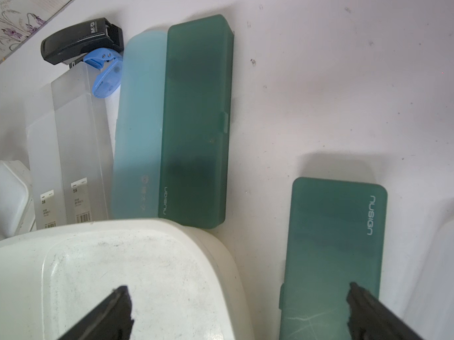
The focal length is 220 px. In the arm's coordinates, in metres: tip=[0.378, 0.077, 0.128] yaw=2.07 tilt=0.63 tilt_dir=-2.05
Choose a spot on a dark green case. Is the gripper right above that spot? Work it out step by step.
Dark green case: pixel (332, 250)
Spot straight below the gripper: (283, 237)
Error right in the image ≈ 0.042 m
Error up in the image ≈ -0.001 m
Image right, in the arm's axes = (cos(yaw), sin(yaw)) = (cos(2.07), sin(2.07)) = (-0.479, 0.878)
Image up, in the arm's axes = (-sin(yaw), cos(yaw)) = (-0.878, -0.479)
Move = error right * image right + error up * image up = 0.042 * (-0.479, 0.878) + (-0.001) * (-0.878, -0.479) = (-0.019, 0.037) m
Goal = tip + move = (0.378, 0.077) + (-0.019, 0.037) = (0.359, 0.114) m
Length of the move = sqrt((-0.019)^2 + 0.037^2) = 0.042 m
Lined up (within 0.02 m)? 0.042 >= 0.02, so no
